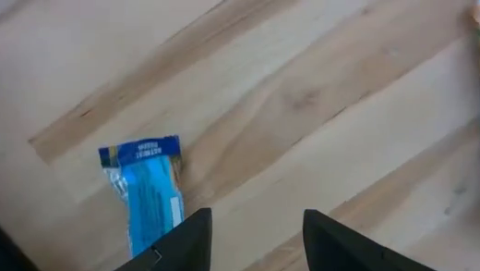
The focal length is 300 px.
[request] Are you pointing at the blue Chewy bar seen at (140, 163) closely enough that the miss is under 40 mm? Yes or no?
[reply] no
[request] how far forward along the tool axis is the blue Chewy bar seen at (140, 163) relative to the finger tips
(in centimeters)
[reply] About 4.5 cm along the axis.
